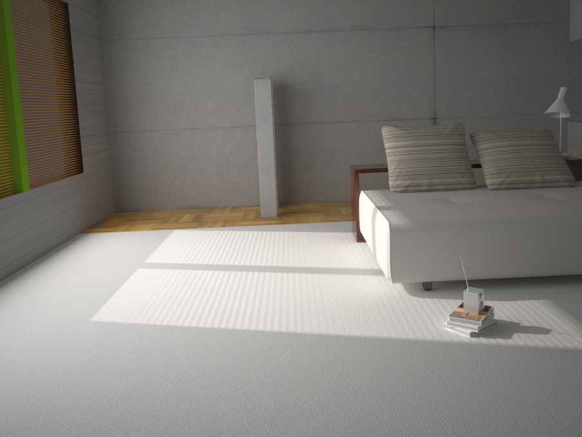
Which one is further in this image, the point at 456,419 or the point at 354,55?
the point at 354,55

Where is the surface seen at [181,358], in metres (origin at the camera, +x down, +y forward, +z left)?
(0.76, 3.18, 0.60)

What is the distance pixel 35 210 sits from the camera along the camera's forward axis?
5.47 metres

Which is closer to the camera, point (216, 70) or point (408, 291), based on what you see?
point (408, 291)

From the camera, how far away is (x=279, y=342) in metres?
3.33

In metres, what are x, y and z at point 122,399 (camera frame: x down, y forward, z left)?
(0.85, 2.77, 0.80)

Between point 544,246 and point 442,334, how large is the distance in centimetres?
116

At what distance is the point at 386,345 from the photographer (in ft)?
10.5

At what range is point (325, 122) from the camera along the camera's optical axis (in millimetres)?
7685

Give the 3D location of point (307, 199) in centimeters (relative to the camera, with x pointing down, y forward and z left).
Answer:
(-26, 789, -23)

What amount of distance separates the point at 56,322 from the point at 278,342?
1.54m

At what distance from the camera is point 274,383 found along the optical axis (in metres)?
2.85

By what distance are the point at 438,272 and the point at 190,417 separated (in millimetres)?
2063

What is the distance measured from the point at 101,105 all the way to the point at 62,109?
756 millimetres

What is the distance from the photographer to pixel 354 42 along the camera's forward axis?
7.48 meters

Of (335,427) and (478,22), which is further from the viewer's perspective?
(478,22)

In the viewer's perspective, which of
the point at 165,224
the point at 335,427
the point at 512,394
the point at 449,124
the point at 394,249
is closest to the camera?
the point at 335,427

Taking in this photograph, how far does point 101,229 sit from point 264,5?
11.6ft

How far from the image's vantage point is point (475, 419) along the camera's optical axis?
2.44m

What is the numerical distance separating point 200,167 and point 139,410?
17.7 ft

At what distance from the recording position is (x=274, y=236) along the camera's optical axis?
235 inches

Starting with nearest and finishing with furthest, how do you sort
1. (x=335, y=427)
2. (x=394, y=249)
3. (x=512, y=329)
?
1. (x=335, y=427)
2. (x=512, y=329)
3. (x=394, y=249)

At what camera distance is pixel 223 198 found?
7885 mm
